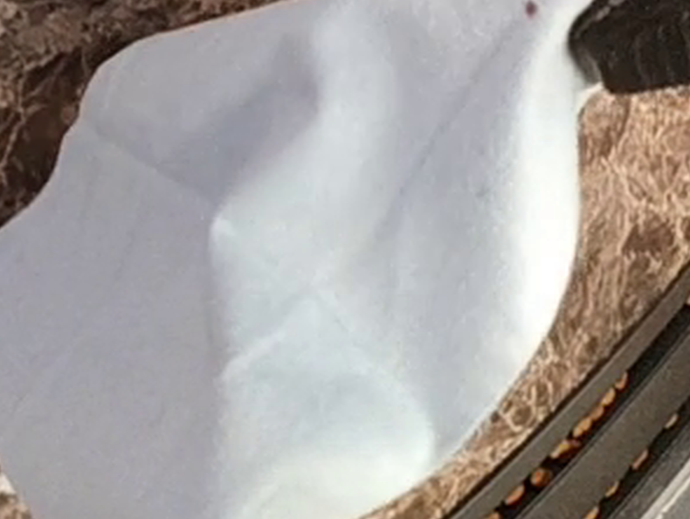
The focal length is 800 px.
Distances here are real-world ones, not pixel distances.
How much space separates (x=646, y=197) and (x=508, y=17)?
19.3cm

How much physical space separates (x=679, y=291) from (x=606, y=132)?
0.212 feet

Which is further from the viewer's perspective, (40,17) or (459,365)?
(40,17)

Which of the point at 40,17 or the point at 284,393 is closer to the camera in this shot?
the point at 284,393

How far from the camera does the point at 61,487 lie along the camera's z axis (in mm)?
106

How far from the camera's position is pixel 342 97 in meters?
0.106

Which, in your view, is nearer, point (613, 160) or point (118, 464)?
point (118, 464)

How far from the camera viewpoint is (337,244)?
10.7 centimetres

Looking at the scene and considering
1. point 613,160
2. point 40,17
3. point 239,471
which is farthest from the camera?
point 613,160

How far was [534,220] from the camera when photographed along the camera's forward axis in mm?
106

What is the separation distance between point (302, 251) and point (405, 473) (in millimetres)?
34

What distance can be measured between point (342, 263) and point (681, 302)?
21.2 cm

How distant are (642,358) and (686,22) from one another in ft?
0.672

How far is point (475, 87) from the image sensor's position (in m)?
0.103

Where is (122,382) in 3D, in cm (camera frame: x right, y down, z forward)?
(-3.0, 1.7, 10.6)

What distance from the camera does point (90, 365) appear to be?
0.110 meters

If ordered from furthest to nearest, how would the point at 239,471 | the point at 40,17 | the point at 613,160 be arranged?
the point at 613,160 → the point at 40,17 → the point at 239,471

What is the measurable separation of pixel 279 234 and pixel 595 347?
18.0cm

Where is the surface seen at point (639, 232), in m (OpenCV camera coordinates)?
(0.103, -0.008, 0.270)

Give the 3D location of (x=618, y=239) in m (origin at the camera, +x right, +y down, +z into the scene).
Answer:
(0.094, -0.005, 0.265)

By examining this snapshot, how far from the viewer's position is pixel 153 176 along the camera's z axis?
11.4 centimetres

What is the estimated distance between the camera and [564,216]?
0.359 feet

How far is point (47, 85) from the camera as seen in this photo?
18.4 centimetres
